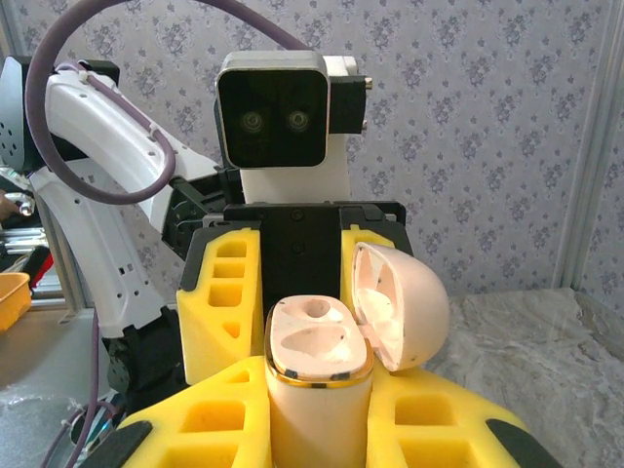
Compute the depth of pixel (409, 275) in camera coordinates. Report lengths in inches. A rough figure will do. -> I'd estimate 3 inches.
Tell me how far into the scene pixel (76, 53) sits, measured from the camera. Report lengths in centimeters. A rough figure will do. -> It's 62 centimeters away.
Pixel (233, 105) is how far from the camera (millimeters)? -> It's about 143 millimeters away.
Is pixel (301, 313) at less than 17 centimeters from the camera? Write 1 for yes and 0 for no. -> 1
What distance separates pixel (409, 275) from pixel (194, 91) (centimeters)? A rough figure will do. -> Estimated: 66 centimeters.
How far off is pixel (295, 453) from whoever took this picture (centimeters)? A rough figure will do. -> 7 centimeters, roughly.
